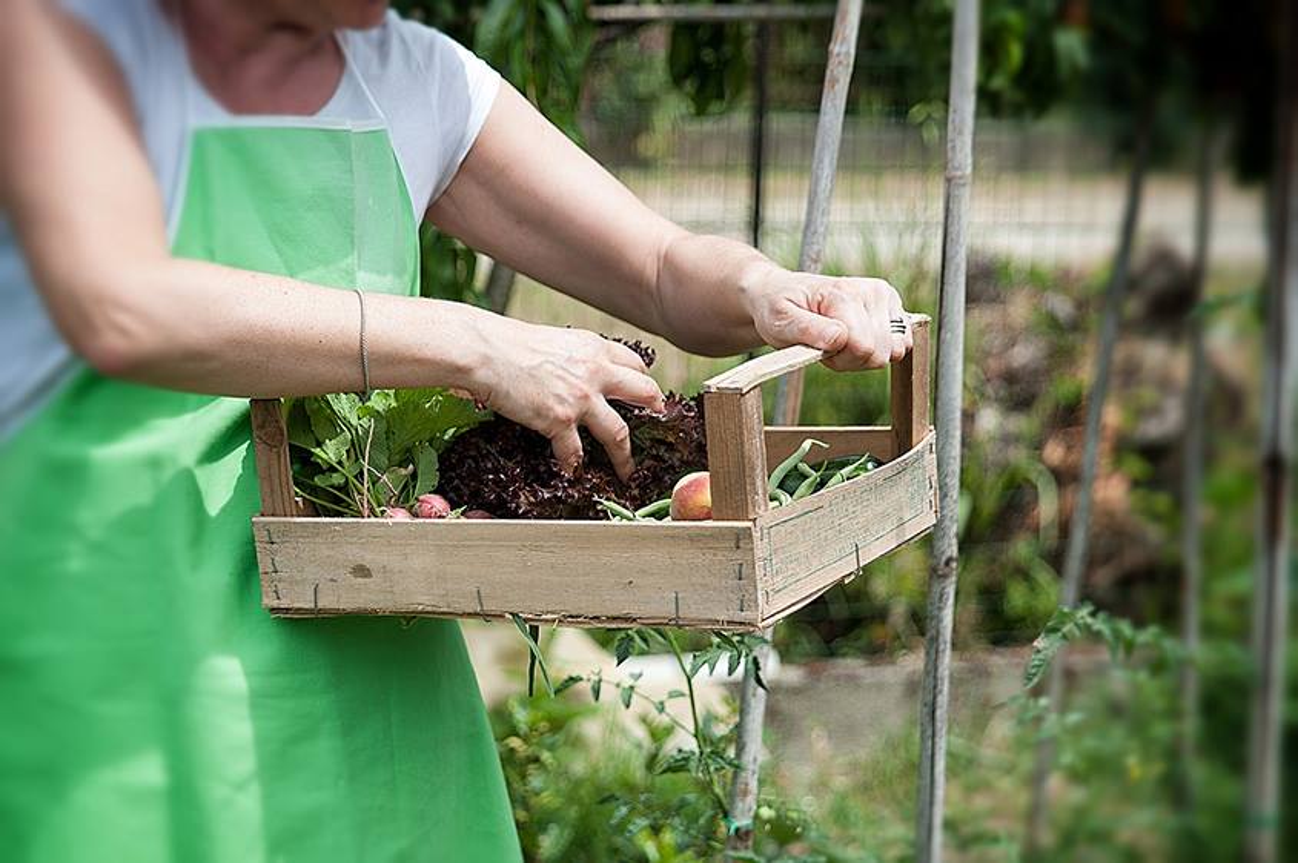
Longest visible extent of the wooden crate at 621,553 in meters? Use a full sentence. Tip to tip, the wooden crate at 621,553 measures about 0.47 metres.
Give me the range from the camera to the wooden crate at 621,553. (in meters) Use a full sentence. The z-distance from the camera to the wooden crate at 621,553 is 1.73 metres.
